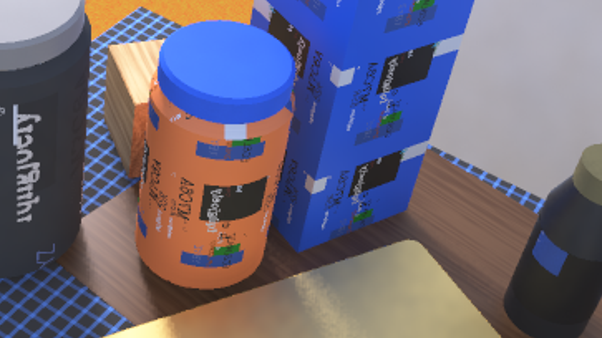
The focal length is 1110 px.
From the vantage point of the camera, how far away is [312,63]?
1.745ft

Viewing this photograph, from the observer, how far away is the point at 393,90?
550 millimetres

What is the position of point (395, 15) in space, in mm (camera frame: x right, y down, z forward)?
(43, -70, 512)

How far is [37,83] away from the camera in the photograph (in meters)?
0.467

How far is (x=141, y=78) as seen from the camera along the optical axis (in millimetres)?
597

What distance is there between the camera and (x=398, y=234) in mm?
621

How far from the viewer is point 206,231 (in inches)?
20.84

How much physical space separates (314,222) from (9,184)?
0.546 feet

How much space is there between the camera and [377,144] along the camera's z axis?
573 mm

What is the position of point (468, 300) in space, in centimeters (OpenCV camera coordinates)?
(8.5, 6.7, 57.6)

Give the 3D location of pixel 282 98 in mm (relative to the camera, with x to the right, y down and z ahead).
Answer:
(-8, -32, 497)

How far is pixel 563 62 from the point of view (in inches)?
34.60

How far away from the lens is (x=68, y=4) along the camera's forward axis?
18.88 inches
